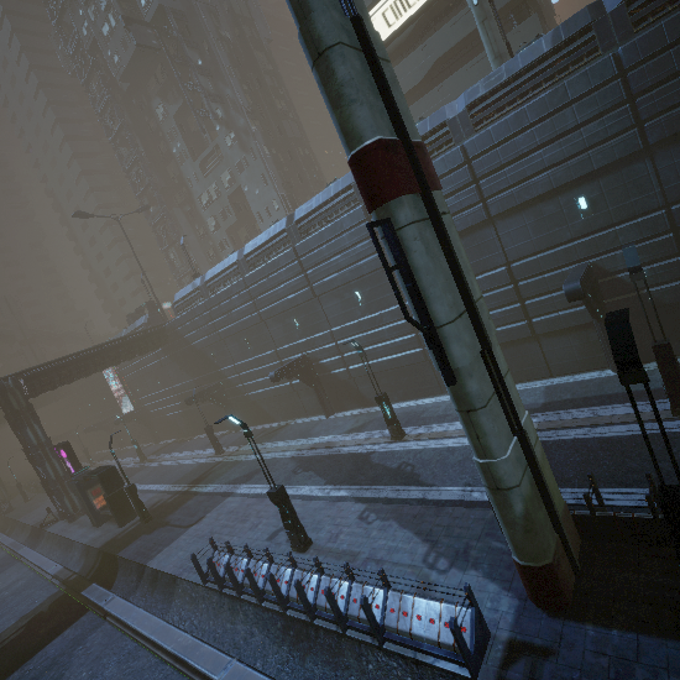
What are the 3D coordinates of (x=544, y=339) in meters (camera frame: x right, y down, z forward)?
(9.83, -0.04, 19.07)

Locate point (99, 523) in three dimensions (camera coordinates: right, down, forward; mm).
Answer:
(-16291, 12411, 26848)

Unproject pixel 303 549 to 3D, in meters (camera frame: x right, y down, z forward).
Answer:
(-1.30, 7.42, 14.09)

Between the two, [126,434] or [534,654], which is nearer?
[534,654]

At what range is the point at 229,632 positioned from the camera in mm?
13115

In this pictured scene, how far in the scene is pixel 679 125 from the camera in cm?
1381

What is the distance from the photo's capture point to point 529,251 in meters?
18.1

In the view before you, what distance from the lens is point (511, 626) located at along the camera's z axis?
8528mm

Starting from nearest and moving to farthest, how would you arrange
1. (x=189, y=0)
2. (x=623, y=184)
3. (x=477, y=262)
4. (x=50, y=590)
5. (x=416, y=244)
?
(x=416, y=244) → (x=623, y=184) → (x=477, y=262) → (x=50, y=590) → (x=189, y=0)

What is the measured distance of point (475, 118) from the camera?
1770 centimetres

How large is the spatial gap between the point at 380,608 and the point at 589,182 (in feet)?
55.8

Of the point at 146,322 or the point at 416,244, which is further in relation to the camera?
the point at 146,322

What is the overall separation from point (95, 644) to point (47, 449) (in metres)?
19.5

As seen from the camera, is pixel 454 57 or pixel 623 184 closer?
pixel 623 184

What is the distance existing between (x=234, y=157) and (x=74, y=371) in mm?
28416

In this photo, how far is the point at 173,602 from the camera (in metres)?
16.0

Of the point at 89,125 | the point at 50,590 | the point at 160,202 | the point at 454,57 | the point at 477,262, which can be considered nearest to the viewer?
the point at 477,262

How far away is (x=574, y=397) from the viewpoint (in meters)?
16.7

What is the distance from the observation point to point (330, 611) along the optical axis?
10.7 meters

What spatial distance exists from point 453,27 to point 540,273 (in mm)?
19894

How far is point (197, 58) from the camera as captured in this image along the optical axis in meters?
43.3

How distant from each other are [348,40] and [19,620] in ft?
98.6

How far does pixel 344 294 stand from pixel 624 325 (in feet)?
62.8
